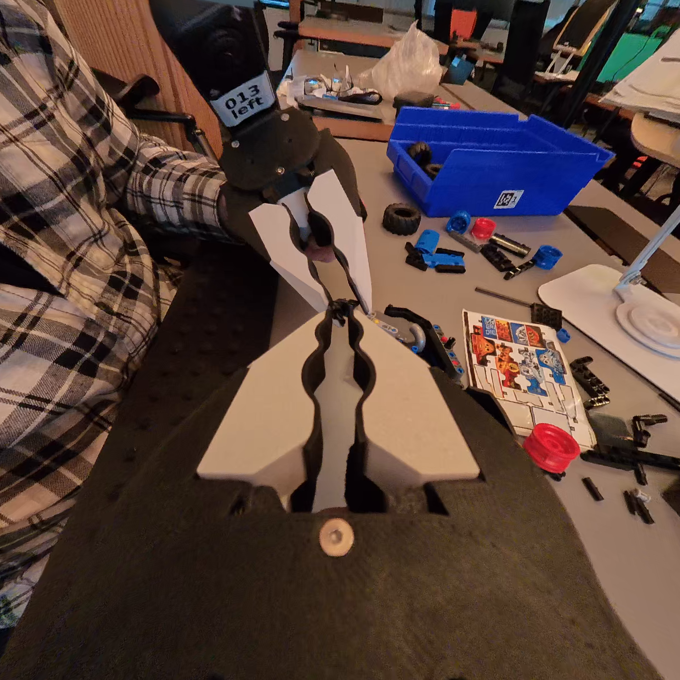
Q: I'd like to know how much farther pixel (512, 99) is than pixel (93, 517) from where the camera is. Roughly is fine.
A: About 195 centimetres
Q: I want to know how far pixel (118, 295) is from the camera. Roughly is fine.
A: About 22 centimetres
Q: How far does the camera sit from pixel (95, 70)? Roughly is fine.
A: About 49 centimetres
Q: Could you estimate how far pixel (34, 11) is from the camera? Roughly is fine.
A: About 21 centimetres
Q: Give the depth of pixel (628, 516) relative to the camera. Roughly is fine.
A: About 21 centimetres
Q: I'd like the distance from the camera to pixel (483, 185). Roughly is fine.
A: About 44 centimetres
